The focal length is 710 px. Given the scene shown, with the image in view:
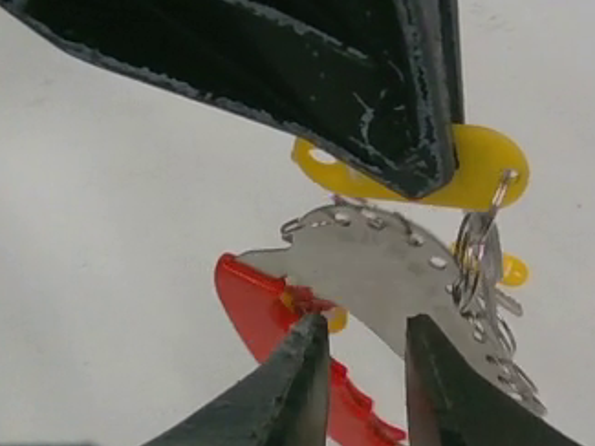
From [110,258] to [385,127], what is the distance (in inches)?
11.97

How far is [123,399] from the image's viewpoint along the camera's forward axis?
1.147ft

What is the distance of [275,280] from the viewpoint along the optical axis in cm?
18.1

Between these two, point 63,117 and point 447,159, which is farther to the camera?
point 63,117

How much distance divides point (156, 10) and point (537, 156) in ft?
1.356

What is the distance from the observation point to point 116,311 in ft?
1.254

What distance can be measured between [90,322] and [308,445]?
29.6 centimetres

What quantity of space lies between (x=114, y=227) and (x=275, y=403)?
338 mm

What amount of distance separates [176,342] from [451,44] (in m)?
0.281

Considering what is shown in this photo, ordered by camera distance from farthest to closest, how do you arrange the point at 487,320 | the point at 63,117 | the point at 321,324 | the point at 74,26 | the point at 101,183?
the point at 63,117, the point at 101,183, the point at 487,320, the point at 321,324, the point at 74,26

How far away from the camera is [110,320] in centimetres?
37.8

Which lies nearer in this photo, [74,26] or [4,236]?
[74,26]

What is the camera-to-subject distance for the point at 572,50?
0.570 m

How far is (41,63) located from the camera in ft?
1.668

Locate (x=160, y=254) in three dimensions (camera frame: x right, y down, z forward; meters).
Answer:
(-0.075, 0.018, 0.407)

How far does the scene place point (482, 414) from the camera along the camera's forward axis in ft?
0.292

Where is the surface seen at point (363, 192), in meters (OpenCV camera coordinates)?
(0.014, -0.006, 0.152)

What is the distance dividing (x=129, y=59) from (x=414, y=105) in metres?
0.047

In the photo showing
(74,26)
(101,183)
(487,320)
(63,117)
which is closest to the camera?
(74,26)

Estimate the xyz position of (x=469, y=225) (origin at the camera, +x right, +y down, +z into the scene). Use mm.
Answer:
(37, 1, 151)

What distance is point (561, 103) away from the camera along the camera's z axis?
52.4cm

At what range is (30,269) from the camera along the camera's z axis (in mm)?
396

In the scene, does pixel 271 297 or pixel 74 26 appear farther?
pixel 271 297
